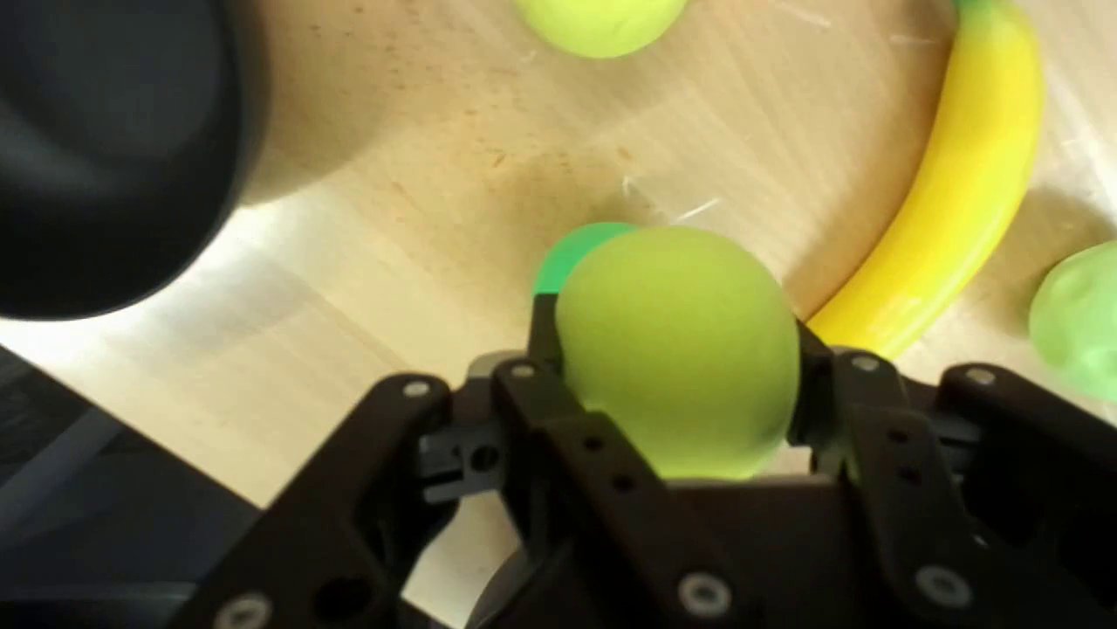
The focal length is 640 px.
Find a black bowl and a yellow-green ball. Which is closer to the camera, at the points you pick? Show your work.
Black bowl: at (106, 248), depth ≈ 26.1 cm
Yellow-green ball: at (676, 393), depth ≈ 13.5 cm
Compare the depths: 13.5 < 26.1
Closer: yellow-green ball
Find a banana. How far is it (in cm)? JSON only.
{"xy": [969, 201], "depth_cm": 22.6}
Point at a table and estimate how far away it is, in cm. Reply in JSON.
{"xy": [437, 158], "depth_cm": 26.3}
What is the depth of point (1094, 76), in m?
0.237
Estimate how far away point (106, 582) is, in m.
1.010
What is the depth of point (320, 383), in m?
0.305
